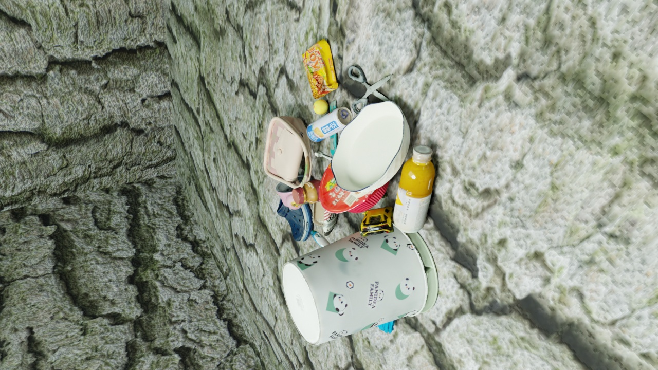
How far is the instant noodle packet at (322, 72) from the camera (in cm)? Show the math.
Opposite edges: (313, 44), (327, 93)
True size parallel to the image plane ≈ 13.1 cm
Apparent size = sqrt((327 - 313)^2 + (93 - 44)^2) = 51 px
Focal length ≈ 470 px
Depth = focal length * true size / apparent size = 470 * 13.1 / 51 = 120.7 cm
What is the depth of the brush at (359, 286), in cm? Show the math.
Opposite edges: (352, 234), (352, 334)
True size parallel to the image plane ≈ 25.9 cm
Apparent size = 334 - 234 = 100 px
Depth = focal length * true size / apparent size = 470 * 25.9 / 100 = 121.7 cm
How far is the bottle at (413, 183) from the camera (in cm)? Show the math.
Opposite edges: (424, 145), (406, 233)
True size parallel to the image plane ≈ 18.0 cm
Apparent size = sqrt((424 - 406)^2 + (233 - 145)^2) = 90 px
Depth = focal length * true size / apparent size = 470 * 18.0 / 90 = 94.0 cm
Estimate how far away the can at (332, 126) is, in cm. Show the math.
Opposite edges: (308, 136), (351, 112)
True size parallel to the image plane ≈ 12.5 cm
Apparent size = sqrt((351 - 308)^2 + (136 - 112)^2) = 49 px
Depth = focal length * true size / apparent size = 470 * 12.5 / 49 = 119.9 cm
